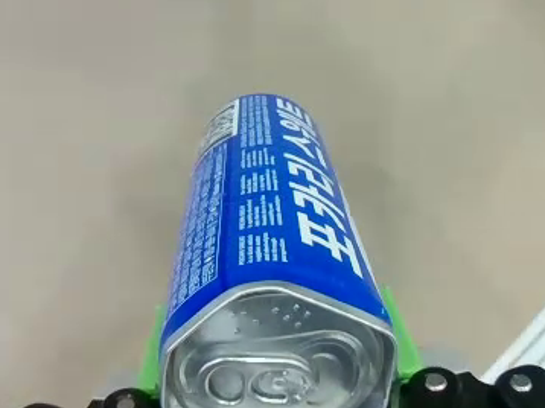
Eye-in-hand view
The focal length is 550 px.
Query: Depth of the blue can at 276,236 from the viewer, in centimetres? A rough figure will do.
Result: approx. 12 centimetres
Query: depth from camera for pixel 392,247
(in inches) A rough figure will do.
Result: approx. 13 inches
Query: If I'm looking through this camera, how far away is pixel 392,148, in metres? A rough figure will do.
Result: approx. 0.31 metres
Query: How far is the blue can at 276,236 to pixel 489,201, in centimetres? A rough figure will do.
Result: approx. 24 centimetres
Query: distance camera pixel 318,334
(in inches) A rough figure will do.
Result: approx. 4 inches
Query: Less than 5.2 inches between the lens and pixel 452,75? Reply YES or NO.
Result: NO
